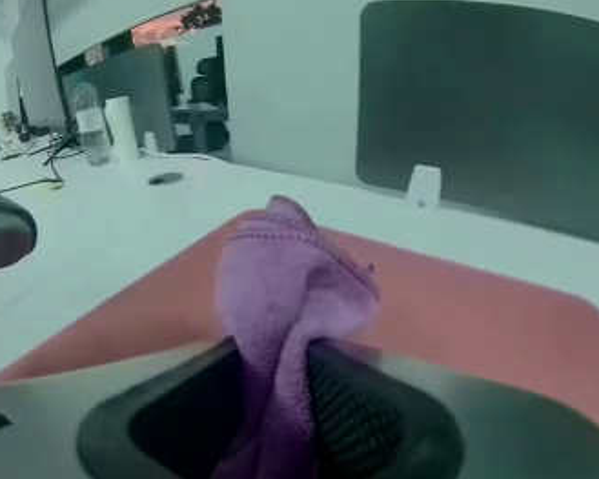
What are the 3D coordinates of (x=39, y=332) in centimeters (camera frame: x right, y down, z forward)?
(-20.9, 8.5, 17.0)

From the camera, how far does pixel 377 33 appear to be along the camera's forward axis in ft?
0.856

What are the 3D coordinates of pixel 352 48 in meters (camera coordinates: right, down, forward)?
(0.122, -0.410, 0.507)

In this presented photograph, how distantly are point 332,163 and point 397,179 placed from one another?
352mm

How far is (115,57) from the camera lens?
47.9cm

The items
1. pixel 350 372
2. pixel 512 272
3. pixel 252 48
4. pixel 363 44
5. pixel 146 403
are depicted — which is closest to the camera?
pixel 146 403

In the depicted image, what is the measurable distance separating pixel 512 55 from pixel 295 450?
36.7 cm

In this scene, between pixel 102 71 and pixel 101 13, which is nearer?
pixel 102 71

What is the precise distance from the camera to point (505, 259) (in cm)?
25.4

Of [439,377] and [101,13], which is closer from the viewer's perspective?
[439,377]

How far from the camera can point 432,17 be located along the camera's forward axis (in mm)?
225

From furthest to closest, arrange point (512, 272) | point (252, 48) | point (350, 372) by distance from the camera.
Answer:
point (252, 48)
point (512, 272)
point (350, 372)

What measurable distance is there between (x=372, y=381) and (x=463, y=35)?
1.080 ft

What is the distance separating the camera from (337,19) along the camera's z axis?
0.485 m

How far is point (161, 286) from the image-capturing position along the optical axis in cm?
22.6

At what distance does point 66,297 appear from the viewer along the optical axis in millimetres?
205

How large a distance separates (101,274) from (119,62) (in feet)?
1.823

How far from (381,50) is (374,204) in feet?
0.638

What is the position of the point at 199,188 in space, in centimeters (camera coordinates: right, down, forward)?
(-15.8, -7.8, 41.0)

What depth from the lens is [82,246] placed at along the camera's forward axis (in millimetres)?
272

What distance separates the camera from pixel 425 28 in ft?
0.771

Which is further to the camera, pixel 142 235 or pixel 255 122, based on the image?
pixel 255 122

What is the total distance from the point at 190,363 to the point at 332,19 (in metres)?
0.670
